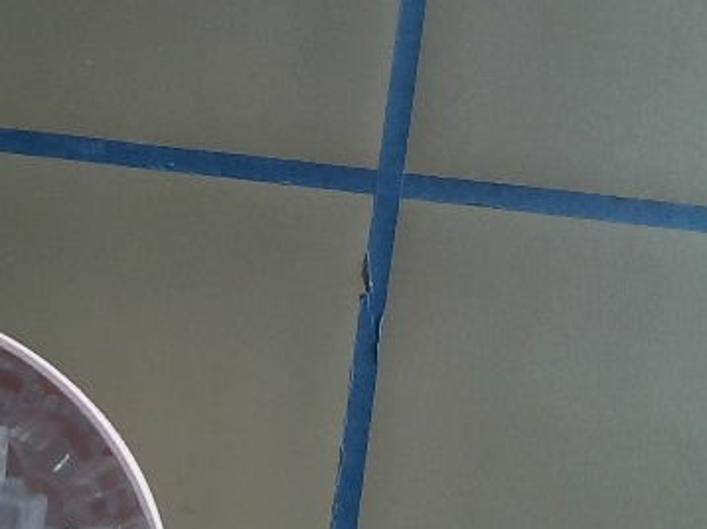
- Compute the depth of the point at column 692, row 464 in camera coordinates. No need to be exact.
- Around 37 cm.
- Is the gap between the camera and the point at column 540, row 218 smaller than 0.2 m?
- No.
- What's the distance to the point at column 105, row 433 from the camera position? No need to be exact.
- The point at column 105, row 433 sits about 27 cm away.
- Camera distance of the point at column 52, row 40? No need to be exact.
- It's roughly 37 cm from the lens.
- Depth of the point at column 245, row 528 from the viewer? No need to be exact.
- I'd estimate 36 cm.
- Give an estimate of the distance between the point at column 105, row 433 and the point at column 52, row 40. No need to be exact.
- About 18 cm apart.
